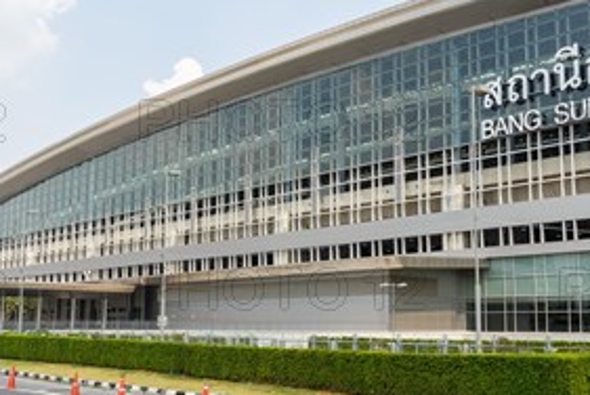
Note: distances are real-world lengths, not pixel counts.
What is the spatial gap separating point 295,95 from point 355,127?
26.2 ft

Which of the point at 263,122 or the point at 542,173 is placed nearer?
the point at 542,173

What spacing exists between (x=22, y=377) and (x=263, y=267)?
24965 millimetres

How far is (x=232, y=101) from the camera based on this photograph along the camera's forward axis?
7020cm

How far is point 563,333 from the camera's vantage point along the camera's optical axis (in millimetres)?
44812

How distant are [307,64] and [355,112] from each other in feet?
20.4

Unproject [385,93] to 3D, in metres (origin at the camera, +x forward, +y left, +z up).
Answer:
(56.10, -6.04, 6.93)

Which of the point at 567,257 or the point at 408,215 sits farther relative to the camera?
the point at 408,215

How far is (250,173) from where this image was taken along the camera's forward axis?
6641 cm

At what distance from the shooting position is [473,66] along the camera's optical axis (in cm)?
5097

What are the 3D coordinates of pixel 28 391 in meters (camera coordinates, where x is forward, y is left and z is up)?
(26.73, 8.15, -5.95)

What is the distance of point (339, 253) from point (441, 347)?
28.7m

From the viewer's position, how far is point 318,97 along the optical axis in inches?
2424

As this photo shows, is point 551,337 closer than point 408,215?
Yes

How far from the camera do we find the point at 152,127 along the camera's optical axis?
3124 inches

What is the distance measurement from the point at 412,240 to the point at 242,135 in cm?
2084

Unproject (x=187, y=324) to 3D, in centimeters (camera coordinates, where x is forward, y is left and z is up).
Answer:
(6874, 850, -1013)

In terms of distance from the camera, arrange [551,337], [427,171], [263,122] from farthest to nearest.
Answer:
[263,122]
[427,171]
[551,337]

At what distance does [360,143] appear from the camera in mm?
57115

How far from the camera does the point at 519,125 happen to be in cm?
4759

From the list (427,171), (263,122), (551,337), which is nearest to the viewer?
(551,337)

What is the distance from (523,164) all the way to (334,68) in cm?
1805

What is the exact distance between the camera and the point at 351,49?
58.1 m
